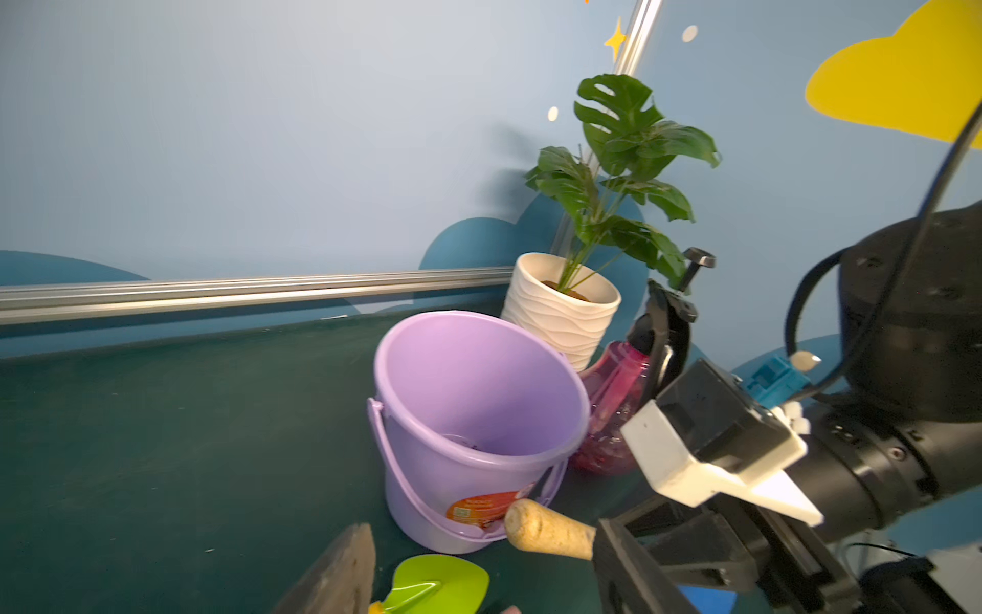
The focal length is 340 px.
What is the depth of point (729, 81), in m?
0.557
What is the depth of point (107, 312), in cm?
40.5
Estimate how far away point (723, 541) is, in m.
0.166
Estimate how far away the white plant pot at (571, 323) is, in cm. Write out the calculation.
True size ≈ 18.0 cm
Opposite edges: (511, 281), (605, 331)
Size in the image = √((605 − 511)² + (331 − 281)²) = 106 px
Depth = focal length × true size ÷ size in the image = 340 × 18.0 ÷ 106 = 57.7 cm
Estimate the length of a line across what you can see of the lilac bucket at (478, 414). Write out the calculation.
True size ≈ 19.4 cm
Opposite edges: (379, 447), (588, 402)
Size in the image = √((588 − 379)² + (447 − 402)²) = 214 px
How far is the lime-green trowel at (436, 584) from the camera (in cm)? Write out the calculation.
True size ≈ 9.0 cm
Opposite edges: (392, 584), (488, 584)
Size in the image = 488 − 392 = 96 px
Depth = focal length × true size ÷ size in the image = 340 × 9.0 ÷ 96 = 31.9 cm
